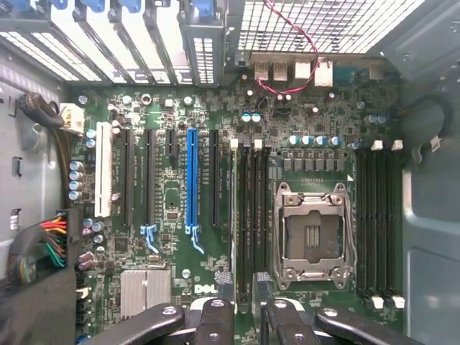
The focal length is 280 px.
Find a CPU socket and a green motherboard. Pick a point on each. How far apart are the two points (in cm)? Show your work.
CPU socket: pixel (312, 224), depth ≈ 27.3 cm
Green motherboard: pixel (257, 144), depth ≈ 25.7 cm
Difference in the image plane ≈ 9.3 cm
Depth difference = 27.3 - 25.7 = 1.6 cm
Distance = √(difference in the image plane² + depth difference²) = √(9.3² + 1.6²) = 9.4 cm
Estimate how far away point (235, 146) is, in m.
0.256
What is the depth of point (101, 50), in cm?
20.2
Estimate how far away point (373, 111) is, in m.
0.284
